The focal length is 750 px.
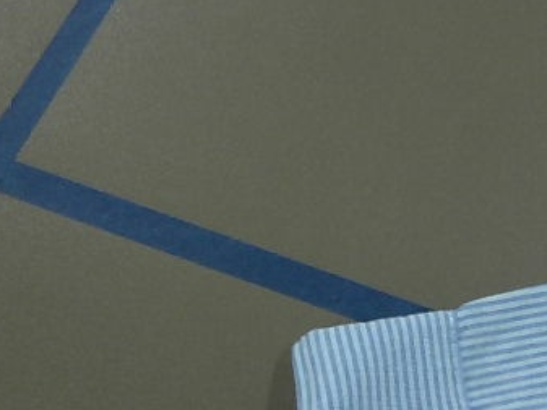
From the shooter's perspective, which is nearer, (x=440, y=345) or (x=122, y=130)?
(x=440, y=345)

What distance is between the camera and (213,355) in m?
0.191

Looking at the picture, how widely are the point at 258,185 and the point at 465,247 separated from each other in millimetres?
59

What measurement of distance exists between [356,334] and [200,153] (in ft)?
0.226

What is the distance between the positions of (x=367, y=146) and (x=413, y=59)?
3.4 cm

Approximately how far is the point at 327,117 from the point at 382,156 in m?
0.020

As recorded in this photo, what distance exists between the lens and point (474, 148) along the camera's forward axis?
0.215 metres

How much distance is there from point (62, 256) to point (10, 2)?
8.6 cm

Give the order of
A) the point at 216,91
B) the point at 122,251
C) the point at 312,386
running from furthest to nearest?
the point at 216,91, the point at 122,251, the point at 312,386

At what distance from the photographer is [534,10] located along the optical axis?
0.236 m

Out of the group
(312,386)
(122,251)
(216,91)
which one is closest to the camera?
(312,386)

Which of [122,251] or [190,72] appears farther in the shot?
[190,72]

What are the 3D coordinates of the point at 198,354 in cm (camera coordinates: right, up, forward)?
(-1.8, -3.7, 19.1)

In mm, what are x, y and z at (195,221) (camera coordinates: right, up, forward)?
(-21, -4, 207)

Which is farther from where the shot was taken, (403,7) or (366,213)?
(403,7)

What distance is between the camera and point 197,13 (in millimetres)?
236

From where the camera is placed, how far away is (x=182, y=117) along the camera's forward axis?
221 mm

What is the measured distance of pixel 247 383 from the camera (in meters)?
0.188

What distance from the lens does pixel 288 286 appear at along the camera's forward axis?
0.651 ft

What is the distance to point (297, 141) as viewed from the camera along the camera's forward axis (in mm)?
217

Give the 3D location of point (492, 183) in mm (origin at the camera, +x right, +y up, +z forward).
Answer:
(62, 6, 210)

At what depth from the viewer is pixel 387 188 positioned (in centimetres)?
21.0

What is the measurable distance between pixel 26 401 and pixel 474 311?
112mm
